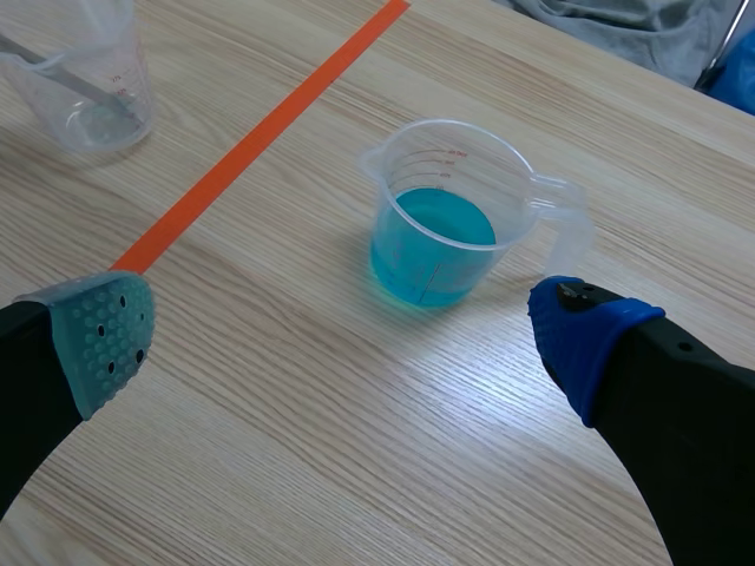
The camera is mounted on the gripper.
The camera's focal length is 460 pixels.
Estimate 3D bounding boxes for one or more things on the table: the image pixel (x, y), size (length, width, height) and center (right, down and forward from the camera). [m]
- clear plastic measuring cup: [454, 197], [0.180, 0.088, 0.087], [0.081, -0.037, 0.295] m

